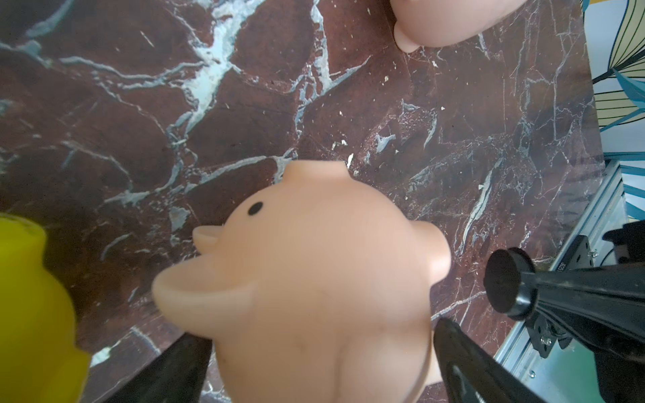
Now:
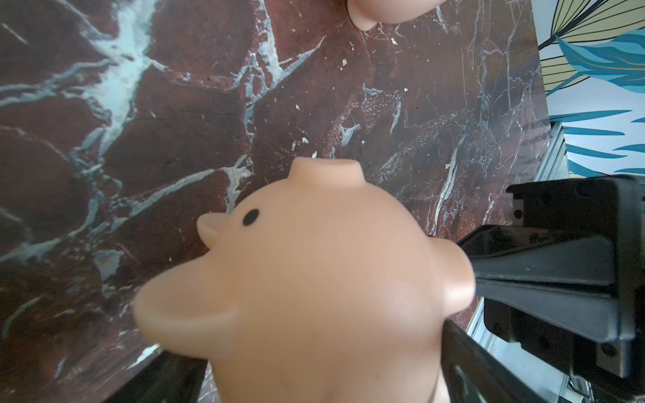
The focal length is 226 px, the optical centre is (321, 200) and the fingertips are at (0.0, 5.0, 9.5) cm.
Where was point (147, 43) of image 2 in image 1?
[231, 52]
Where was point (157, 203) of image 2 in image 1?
[219, 176]
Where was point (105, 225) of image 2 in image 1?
[181, 187]
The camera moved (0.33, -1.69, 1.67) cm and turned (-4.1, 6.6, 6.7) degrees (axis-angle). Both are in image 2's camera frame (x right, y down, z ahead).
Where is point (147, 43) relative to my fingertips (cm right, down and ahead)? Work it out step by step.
Match in image 1: (231, 52)
Lens distortion: small, but non-square pixels can throw off triangulation
Depth ≈ 11.3 cm
Right of the camera ≈ -8.7 cm
Down from the camera ≈ -7.4 cm
Offset = (right, down, depth) - fingertips = (-8.7, -7.4, 11.3) - (0.0, 5.0, 9.5) = (-8.7, -12.4, 1.8) cm
Between the fingers? no
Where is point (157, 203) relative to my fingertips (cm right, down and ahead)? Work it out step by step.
Match in image 1: (219, 176)
Lens distortion: small, but non-square pixels can throw off triangulation
Depth ≈ 11.8 cm
Right of the camera = (x - centre x) · depth / focal length = (157 - 321) · 11.8 / 226 = -8.6 cm
Down from the camera = (y - centre y) · depth / focal length = (203 - 200) · 11.8 / 226 = 0.2 cm
Offset = (right, down, depth) - fingertips = (-8.6, 0.2, 11.8) - (0.0, 5.0, 9.5) = (-8.6, -4.8, 2.3) cm
Between the fingers? no
